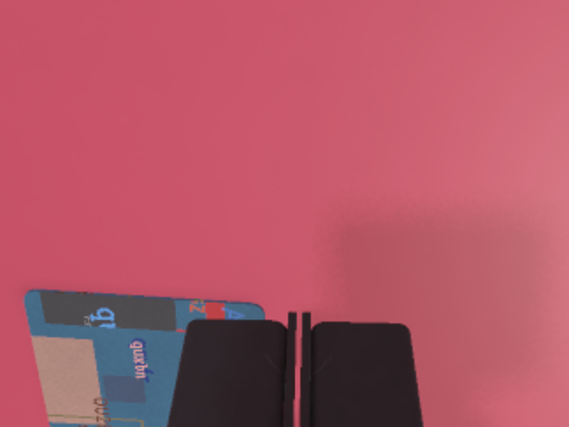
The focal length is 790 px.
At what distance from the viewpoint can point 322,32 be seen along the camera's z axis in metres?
0.14

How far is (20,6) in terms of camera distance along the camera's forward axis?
14.4 cm

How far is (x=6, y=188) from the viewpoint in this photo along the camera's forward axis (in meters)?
0.17

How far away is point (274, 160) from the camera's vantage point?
0.16 metres

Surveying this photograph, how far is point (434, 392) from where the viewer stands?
7.48 inches

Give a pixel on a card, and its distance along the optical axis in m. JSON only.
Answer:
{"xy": [113, 390], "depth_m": 0.196}

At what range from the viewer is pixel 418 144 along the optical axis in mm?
153

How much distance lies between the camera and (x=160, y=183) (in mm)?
162
